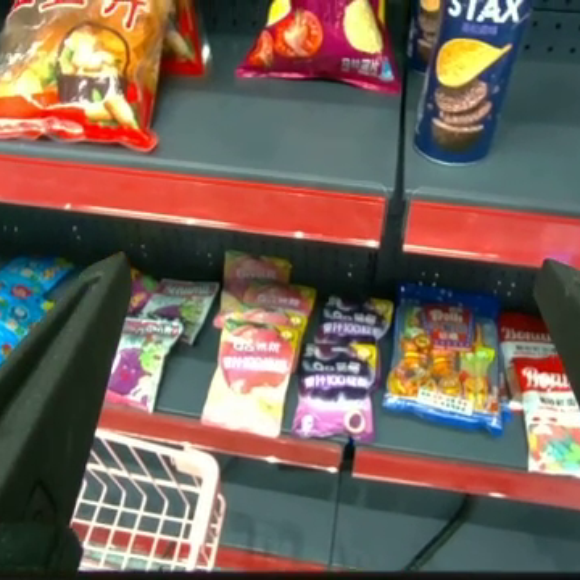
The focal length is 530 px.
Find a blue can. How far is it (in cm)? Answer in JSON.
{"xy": [482, 29], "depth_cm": 37.2}
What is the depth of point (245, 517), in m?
1.053
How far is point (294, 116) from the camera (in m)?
0.498
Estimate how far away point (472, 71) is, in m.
0.392
